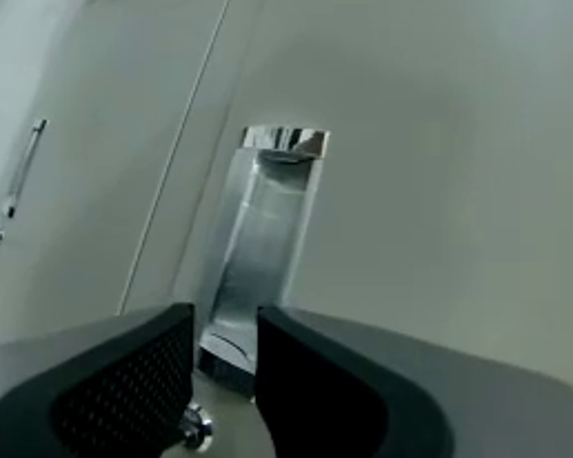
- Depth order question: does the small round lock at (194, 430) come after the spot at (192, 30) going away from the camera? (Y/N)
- N
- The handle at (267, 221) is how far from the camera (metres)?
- 0.135m
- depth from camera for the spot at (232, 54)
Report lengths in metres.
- 0.163m
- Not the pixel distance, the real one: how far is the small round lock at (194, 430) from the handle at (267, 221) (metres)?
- 0.092m
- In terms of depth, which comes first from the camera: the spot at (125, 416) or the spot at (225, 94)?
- The spot at (125, 416)
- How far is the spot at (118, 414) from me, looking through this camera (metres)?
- 0.069m
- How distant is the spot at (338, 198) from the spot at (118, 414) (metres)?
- 0.095m
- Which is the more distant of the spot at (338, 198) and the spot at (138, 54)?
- The spot at (138, 54)
